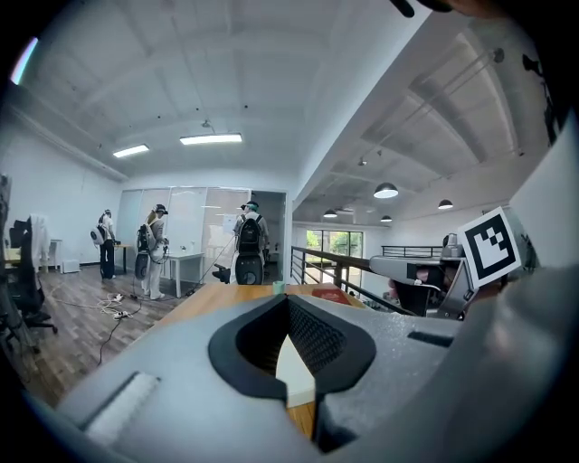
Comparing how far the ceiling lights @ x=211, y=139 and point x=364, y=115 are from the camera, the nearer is point x=364, y=115.
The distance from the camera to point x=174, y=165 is 9.5 ft.
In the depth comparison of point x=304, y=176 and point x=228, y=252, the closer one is point x=304, y=176.
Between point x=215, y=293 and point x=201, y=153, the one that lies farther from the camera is point x=201, y=153.
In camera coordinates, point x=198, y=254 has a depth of 8.8 ft.
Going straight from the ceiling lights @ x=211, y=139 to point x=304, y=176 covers 6.1 ft.
